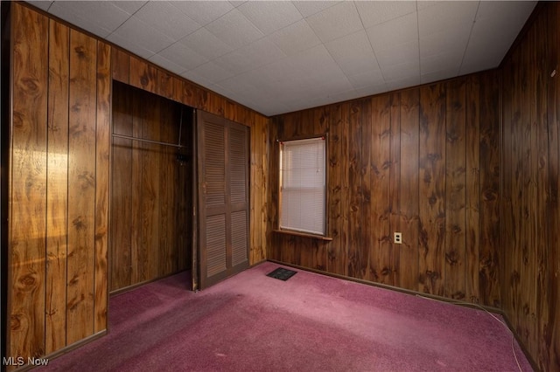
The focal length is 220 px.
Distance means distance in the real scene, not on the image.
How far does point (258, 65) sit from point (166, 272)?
3.03m

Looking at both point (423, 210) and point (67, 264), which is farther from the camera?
point (423, 210)

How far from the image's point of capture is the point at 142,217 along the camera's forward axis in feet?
9.77

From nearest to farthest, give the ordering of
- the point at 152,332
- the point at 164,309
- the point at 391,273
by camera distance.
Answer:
the point at 152,332, the point at 164,309, the point at 391,273

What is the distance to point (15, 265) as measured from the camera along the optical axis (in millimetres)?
1465

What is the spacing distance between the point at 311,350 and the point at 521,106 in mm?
2607

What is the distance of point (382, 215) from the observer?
2.85 meters

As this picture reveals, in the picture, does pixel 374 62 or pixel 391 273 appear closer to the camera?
pixel 374 62

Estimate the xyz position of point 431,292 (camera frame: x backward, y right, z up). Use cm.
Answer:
(-256, 176, -124)

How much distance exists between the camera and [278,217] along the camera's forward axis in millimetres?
3756

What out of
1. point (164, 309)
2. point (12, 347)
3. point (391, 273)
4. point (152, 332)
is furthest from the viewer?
point (391, 273)

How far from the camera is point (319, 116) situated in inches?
133

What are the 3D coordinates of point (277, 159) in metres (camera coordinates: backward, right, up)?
(-3.76, -0.04, 0.45)

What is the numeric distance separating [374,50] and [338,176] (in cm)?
163

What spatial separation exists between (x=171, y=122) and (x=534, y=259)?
4.11 metres

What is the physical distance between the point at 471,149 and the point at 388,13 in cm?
176

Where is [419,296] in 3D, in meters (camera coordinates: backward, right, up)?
(-2.59, 1.64, -1.30)

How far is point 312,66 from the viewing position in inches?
88.5

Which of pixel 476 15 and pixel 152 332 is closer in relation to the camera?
pixel 476 15

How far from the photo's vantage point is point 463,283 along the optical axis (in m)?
2.40

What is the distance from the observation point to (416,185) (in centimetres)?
265

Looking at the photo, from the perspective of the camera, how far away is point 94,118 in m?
1.84

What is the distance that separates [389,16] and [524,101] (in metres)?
1.29
